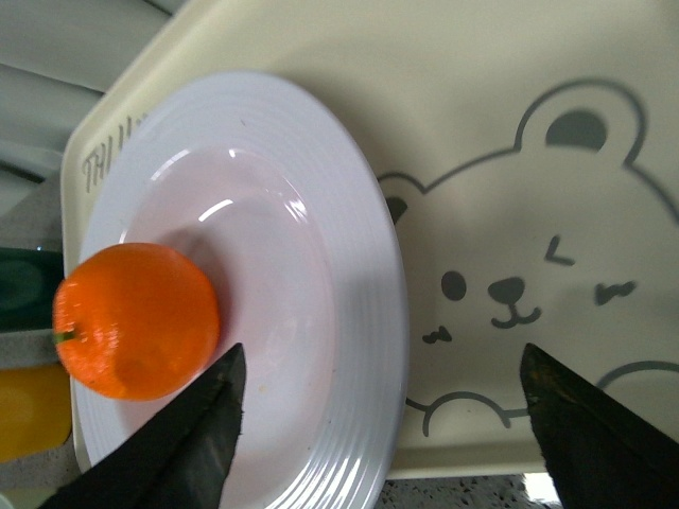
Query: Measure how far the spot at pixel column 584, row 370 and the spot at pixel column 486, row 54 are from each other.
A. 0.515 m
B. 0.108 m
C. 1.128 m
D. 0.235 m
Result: B. 0.108 m
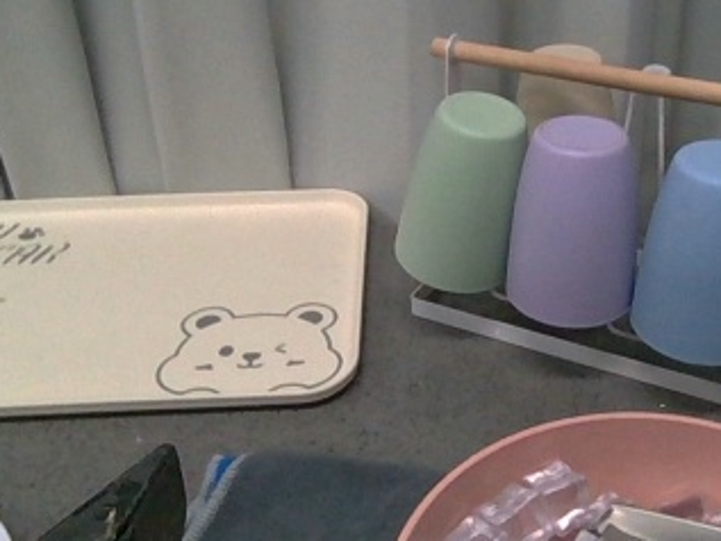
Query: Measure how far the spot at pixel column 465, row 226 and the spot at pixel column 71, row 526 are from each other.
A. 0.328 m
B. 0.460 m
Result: B. 0.460 m
